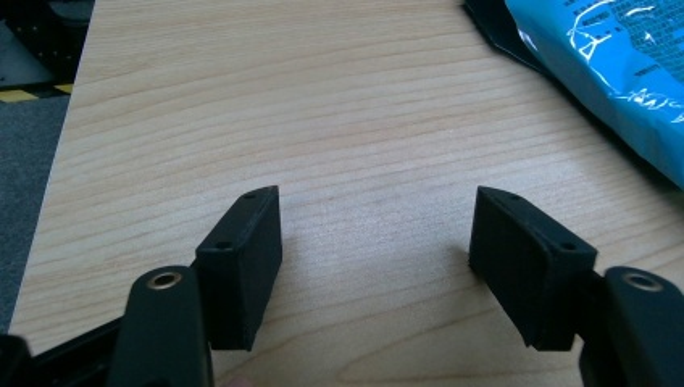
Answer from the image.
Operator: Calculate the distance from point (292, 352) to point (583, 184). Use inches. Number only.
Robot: 4.3
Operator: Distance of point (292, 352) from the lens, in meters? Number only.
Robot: 0.093
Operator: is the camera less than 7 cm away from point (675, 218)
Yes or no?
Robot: No.
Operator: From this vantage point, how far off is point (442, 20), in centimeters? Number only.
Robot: 16.5
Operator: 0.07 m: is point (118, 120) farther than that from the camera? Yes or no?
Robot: Yes.
